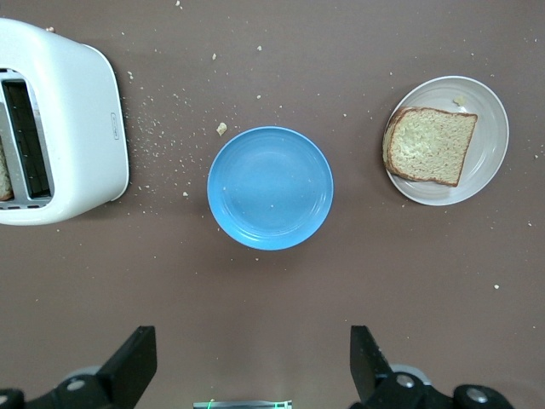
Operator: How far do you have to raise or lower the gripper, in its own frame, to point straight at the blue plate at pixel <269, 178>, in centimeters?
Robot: Go 7.7 cm up.
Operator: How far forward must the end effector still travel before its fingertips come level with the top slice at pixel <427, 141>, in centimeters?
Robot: Approximately 34.2 cm.
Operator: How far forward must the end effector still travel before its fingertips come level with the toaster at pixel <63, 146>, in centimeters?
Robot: Approximately 20.7 cm.
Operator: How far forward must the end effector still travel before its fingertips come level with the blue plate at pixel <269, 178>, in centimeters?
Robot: Approximately 37.6 cm.
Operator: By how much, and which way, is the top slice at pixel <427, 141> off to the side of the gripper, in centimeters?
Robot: Close to 23.7 cm to the right.
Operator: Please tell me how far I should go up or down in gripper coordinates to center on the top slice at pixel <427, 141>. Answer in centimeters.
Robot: Shift 13.4 cm up.
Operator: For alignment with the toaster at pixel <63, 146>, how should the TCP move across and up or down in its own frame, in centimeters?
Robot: The gripper should go 22.4 cm to the left and 11.2 cm up.
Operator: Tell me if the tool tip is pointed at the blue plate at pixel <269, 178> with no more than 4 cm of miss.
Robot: No.
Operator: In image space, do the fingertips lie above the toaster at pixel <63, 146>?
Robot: No.
